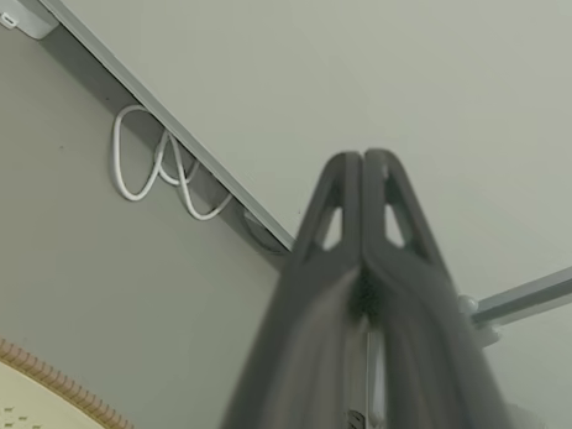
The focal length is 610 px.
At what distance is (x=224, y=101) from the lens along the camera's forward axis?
2.525 ft

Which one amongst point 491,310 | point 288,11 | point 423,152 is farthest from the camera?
point 491,310

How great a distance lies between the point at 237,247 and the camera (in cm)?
93.8

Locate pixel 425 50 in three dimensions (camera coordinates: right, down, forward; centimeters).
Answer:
(16.2, -18.9, 66.9)

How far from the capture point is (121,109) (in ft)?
2.799

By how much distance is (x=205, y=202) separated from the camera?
0.916 metres

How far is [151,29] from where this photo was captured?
2.362 feet

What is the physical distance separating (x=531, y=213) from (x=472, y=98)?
0.676ft

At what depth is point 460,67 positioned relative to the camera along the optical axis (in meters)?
0.675

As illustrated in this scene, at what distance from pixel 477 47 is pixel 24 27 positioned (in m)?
0.548

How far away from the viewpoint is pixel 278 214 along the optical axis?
0.883 metres

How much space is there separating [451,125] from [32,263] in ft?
1.611

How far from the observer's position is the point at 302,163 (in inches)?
31.99

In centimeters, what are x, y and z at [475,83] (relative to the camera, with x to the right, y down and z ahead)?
(22.6, -15.4, 68.5)

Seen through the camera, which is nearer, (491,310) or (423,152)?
(423,152)

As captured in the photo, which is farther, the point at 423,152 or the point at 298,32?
the point at 423,152

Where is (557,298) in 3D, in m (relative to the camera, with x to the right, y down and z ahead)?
(0.417, 0.131, 0.901)

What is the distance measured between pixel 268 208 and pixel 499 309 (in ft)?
1.301

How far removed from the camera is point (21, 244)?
670mm

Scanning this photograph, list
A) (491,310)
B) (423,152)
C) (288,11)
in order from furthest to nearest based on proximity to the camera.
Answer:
(491,310) → (423,152) → (288,11)

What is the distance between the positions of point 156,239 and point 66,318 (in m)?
0.170

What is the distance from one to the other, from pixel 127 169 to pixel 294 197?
0.723 ft
